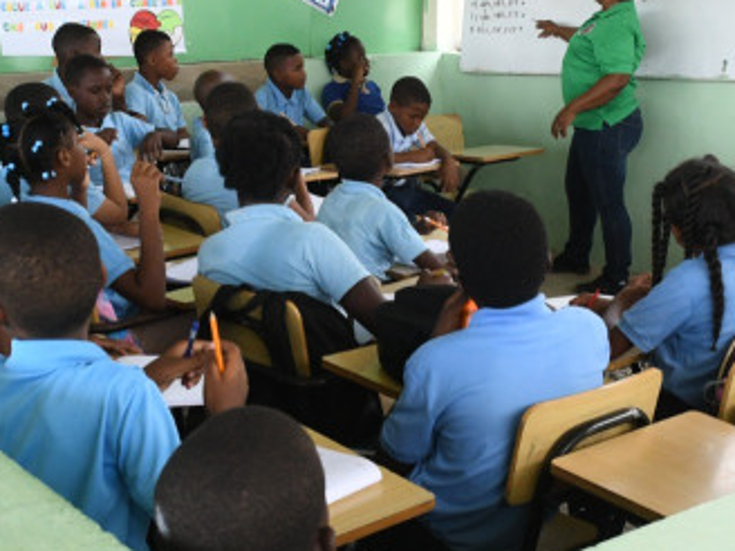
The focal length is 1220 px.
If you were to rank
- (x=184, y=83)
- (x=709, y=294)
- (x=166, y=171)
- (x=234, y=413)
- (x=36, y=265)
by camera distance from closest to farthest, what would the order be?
(x=234, y=413), (x=36, y=265), (x=709, y=294), (x=166, y=171), (x=184, y=83)

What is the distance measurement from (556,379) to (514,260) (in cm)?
25

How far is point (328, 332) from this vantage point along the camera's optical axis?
305cm

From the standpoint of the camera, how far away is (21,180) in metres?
3.53

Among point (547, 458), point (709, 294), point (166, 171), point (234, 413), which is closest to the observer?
point (234, 413)

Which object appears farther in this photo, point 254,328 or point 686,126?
point 686,126

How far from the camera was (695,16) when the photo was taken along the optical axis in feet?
19.2

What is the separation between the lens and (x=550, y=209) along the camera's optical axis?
6951 mm

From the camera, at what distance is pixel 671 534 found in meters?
1.13

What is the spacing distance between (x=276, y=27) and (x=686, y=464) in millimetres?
5164

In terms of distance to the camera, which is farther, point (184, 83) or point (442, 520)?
point (184, 83)

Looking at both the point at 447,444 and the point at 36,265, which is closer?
the point at 36,265

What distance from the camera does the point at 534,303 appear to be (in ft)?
7.79

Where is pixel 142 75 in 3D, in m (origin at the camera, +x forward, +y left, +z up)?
(5.91, 1.08, 0.96)

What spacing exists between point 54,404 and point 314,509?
21.9 inches

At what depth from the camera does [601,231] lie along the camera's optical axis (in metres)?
6.48

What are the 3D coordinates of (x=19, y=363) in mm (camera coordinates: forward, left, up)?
(1800, 512, -131)

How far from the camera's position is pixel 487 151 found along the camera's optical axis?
21.0ft

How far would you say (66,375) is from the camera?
179 cm

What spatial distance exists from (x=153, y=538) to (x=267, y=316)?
111cm

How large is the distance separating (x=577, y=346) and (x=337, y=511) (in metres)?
0.70

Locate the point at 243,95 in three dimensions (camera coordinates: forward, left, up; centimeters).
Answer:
(508, 51, 75)

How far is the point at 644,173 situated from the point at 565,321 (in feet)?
13.2
